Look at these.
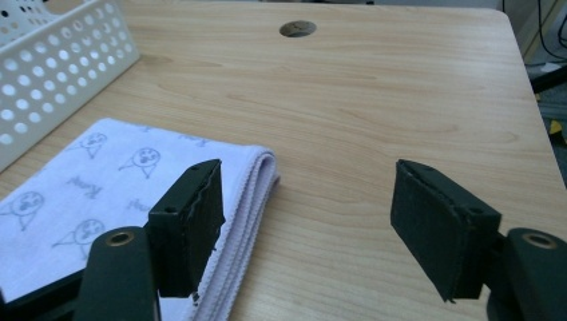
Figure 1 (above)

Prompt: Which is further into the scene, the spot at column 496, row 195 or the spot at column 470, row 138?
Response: The spot at column 470, row 138 is the more distant one.

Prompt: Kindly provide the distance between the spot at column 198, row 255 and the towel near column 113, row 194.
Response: Approximately 5.9in.

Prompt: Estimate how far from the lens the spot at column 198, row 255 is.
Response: That's 2.9in.

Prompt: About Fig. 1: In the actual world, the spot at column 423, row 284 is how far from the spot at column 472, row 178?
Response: That's roughly 3.5in.

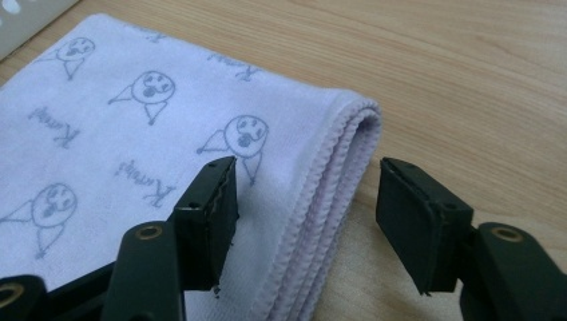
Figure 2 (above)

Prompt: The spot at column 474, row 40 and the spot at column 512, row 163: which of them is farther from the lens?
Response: It would be the spot at column 474, row 40.

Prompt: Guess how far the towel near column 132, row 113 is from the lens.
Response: I'd say 4.8in.

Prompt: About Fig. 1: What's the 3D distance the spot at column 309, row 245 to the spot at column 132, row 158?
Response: Approximately 5.6in.

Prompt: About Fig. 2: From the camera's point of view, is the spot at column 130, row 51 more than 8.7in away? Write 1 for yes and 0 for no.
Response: 0

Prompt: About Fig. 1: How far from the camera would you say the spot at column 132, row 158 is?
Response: Depth: 8.3in.

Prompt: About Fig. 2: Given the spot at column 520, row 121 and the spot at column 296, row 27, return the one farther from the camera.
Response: The spot at column 296, row 27 is farther.

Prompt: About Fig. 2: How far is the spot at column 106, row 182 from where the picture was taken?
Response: 4.3in from the camera.

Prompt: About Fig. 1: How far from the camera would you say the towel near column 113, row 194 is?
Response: Somewhere near 7.6in.

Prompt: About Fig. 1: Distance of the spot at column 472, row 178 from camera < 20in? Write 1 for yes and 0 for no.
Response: 1

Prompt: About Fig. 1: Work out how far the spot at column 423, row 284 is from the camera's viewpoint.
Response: Depth: 6.3in.

